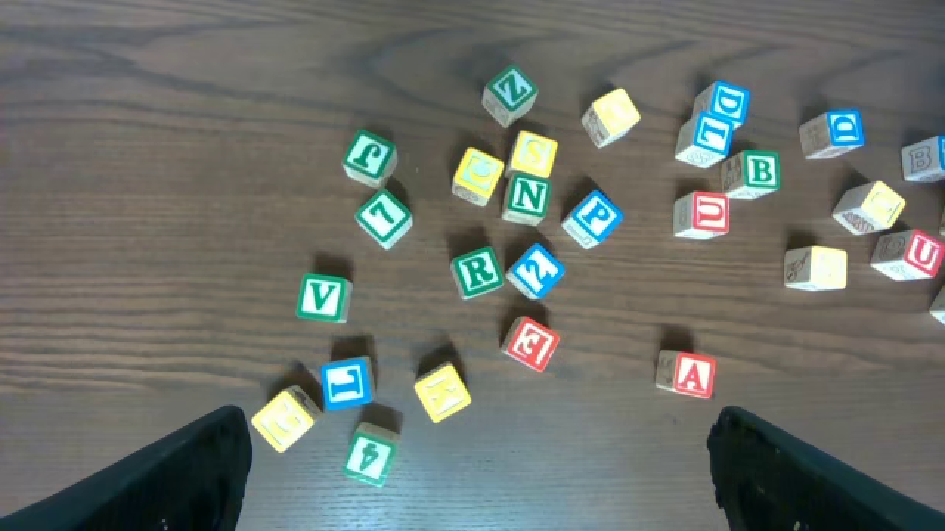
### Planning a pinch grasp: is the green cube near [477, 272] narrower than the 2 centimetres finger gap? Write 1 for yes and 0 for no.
0

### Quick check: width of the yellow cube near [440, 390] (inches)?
1.1 inches wide.

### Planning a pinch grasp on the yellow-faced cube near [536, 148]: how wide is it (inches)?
I'd put it at 1.2 inches.

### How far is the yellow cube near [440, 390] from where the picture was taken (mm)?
It's about 330 millimetres away.

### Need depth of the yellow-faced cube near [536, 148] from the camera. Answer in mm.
The depth is 359 millimetres.

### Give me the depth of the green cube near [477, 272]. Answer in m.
Close to 0.343 metres.

